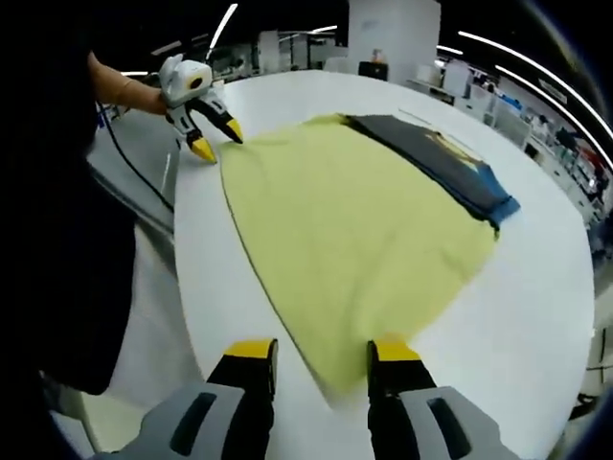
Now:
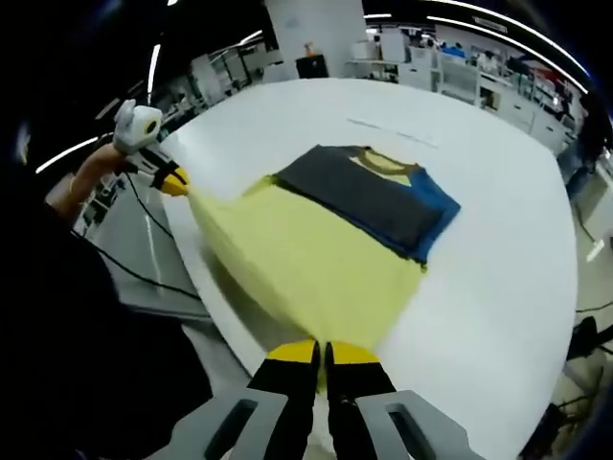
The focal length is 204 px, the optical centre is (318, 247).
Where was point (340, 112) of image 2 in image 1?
[396, 105]
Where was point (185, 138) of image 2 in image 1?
[232, 89]
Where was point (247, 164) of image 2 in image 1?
[288, 112]
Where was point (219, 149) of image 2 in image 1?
[264, 99]
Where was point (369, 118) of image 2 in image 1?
[424, 117]
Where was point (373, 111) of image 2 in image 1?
[428, 115]
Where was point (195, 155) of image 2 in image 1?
[237, 100]
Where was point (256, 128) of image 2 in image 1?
[307, 93]
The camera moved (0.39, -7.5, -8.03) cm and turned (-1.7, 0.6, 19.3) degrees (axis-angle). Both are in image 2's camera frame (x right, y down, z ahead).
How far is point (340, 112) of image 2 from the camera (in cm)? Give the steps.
Same point in image 1: (396, 105)
Lens distortion: too large to triangulate
Depth by eye ≈ 56.5 cm
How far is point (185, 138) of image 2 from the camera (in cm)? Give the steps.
Same point in image 1: (232, 89)
Lens distortion: too large to triangulate
Depth by eye ≈ 88.5 cm
